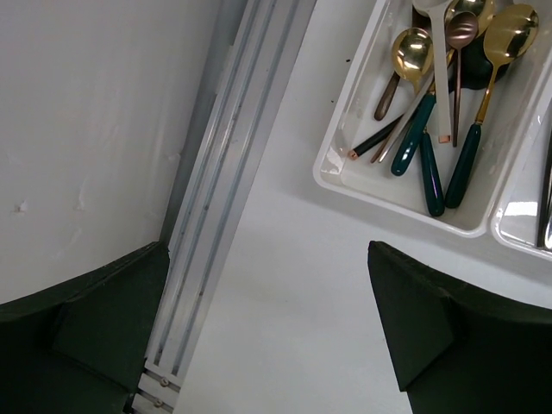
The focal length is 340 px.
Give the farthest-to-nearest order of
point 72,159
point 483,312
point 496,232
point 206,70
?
1. point 206,70
2. point 72,159
3. point 496,232
4. point 483,312

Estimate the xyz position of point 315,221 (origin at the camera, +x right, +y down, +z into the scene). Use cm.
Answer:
(4.1, 1.1, 38.0)

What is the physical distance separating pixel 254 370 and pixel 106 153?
295 mm

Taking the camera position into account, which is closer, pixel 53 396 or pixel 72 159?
pixel 53 396

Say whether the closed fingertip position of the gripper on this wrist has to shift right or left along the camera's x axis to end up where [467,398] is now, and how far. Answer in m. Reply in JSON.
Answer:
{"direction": "right", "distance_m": 0.048}

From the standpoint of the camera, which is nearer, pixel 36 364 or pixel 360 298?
pixel 36 364

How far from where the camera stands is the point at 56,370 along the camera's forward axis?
0.252 ft

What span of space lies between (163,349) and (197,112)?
0.33 metres

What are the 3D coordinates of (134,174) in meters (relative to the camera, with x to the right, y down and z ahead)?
(-0.177, -0.045, 0.412)

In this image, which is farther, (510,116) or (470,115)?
(470,115)

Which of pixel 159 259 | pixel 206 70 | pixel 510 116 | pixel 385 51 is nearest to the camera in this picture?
pixel 159 259

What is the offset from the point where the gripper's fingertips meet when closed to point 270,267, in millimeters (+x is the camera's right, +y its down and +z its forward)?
(-3, 49, 243)

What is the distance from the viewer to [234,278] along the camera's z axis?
40.5 centimetres

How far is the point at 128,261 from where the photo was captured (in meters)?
0.12

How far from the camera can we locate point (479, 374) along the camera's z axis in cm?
6.7

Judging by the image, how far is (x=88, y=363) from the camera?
89mm

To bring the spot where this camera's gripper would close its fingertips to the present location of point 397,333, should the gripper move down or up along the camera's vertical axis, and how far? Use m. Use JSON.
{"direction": "down", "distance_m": 0.025}

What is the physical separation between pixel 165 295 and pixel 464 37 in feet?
1.48

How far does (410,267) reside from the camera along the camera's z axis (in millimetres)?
106

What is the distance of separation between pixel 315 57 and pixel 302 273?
25.0cm

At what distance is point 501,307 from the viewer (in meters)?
0.07

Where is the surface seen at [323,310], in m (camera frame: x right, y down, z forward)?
(0.050, 0.109, 0.372)

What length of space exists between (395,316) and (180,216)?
40.0cm

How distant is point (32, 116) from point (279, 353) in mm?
334

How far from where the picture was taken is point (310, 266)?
14.91 inches

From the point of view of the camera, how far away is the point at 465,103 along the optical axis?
0.34 meters

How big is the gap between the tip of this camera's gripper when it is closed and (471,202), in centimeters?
22.8
